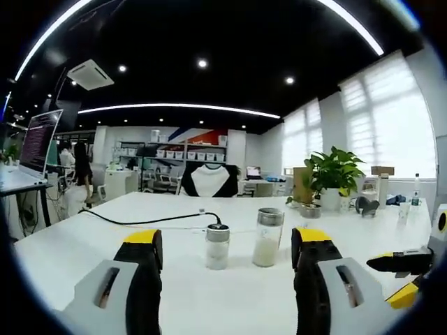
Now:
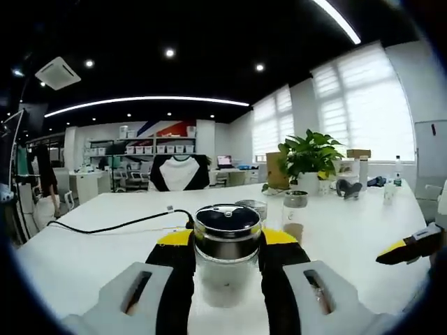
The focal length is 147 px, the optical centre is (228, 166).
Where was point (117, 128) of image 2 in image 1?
[149, 132]
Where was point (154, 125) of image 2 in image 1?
[185, 131]
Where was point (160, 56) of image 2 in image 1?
[194, 66]
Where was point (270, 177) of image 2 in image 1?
[295, 191]
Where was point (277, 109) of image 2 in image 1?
[307, 122]
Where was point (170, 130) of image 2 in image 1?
[202, 137]
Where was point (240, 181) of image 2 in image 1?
[267, 192]
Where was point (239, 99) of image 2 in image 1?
[270, 111]
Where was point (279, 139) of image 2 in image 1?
[308, 153]
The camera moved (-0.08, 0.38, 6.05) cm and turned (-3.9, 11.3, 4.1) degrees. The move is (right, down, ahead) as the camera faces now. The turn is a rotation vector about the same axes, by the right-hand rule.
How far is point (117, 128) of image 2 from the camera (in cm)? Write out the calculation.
In image 1: (149, 132)
Lens distortion: too large to triangulate
Depth by eye ≈ 396.0 cm
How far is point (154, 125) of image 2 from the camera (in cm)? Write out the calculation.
In image 1: (185, 131)
Lens distortion: too large to triangulate
Depth by eye ≈ 458.4 cm
